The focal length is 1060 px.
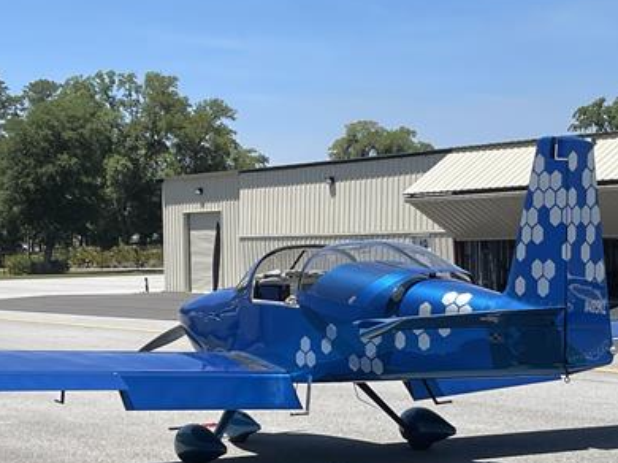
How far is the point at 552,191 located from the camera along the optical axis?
8.33 meters

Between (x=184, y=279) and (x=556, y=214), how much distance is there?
39404 millimetres

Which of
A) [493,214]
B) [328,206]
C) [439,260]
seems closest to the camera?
[439,260]

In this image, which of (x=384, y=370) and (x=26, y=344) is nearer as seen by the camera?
(x=384, y=370)

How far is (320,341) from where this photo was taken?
9.32m

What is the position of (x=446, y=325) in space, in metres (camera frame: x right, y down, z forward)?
(0.99, 0.69, 7.70)

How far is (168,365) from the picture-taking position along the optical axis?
9.45m

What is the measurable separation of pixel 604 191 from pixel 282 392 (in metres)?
22.5

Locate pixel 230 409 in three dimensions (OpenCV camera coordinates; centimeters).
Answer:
(-66, 151, 896)

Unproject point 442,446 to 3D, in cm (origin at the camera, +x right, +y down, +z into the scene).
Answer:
(132, 212, 1043)

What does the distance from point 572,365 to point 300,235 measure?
1307 inches

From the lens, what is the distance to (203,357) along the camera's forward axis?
9964 millimetres

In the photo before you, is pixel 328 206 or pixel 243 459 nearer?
pixel 243 459

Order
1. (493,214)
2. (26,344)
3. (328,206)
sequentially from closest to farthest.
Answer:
(26,344)
(493,214)
(328,206)

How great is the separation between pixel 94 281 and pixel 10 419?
5256 centimetres

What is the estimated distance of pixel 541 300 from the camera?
809 centimetres

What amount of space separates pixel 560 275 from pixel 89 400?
7.88m

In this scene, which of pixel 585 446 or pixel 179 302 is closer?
pixel 585 446

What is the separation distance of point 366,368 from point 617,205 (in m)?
22.7

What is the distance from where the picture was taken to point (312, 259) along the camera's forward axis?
9.76 metres

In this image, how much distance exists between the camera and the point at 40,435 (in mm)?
11340

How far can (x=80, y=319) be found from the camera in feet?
101

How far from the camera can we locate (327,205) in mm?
39986
